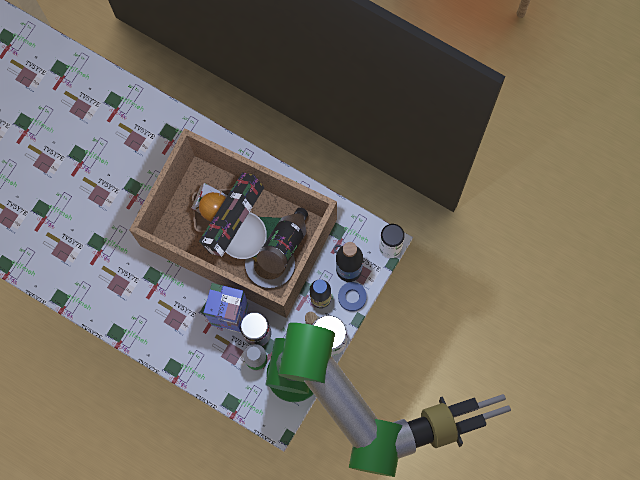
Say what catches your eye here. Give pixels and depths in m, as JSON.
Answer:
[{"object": "bottle", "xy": [255, 357], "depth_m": 2.873}]

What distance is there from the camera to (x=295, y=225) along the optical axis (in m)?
2.913

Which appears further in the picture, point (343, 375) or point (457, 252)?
point (457, 252)

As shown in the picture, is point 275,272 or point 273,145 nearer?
point 275,272

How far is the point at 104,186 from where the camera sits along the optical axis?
10.087 ft

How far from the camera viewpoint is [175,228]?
3048 millimetres

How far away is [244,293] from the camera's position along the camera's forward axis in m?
2.949

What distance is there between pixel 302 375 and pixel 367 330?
1421 millimetres

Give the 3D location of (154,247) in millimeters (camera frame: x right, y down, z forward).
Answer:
(-372, 17, 2947)

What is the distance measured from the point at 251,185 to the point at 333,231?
257 millimetres

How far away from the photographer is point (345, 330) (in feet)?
9.512

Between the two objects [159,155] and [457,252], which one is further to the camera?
[457,252]

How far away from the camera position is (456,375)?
3.863 metres

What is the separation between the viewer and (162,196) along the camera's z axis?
9.741 ft

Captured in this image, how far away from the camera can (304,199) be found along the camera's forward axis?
9.711 ft

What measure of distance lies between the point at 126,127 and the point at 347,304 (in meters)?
0.674

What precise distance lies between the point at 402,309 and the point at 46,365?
1068mm

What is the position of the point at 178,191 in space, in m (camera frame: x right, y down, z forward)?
(-0.331, -0.113, 3.066)
